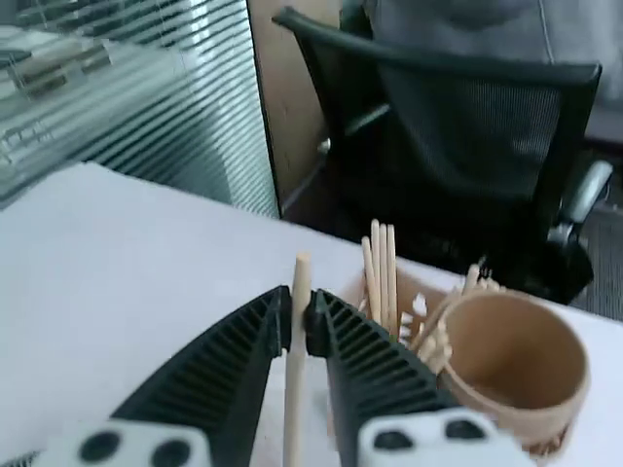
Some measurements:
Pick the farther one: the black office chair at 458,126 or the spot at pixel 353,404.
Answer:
The more distant is the black office chair at 458,126.
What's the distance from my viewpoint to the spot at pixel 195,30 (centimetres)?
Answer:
The camera is 94.2 centimetres from the spot at pixel 195,30.
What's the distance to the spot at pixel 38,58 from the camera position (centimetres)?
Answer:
70.0 centimetres.
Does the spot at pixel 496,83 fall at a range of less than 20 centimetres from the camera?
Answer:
nope
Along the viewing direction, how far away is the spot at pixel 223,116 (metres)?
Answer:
Somewhere near 1.071 metres.
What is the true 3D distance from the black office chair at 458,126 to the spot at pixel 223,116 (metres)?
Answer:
0.602 metres or so.
